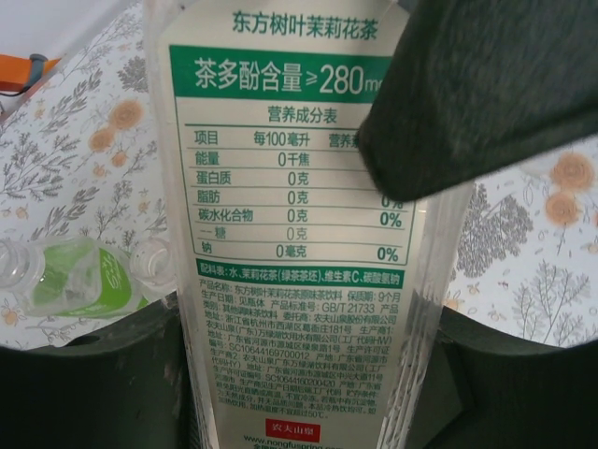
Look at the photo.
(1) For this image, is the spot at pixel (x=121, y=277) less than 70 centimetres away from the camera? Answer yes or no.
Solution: Yes
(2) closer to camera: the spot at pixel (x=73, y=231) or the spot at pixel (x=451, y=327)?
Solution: The spot at pixel (x=451, y=327)
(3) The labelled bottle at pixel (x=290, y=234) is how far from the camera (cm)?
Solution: ~6.5 centimetres
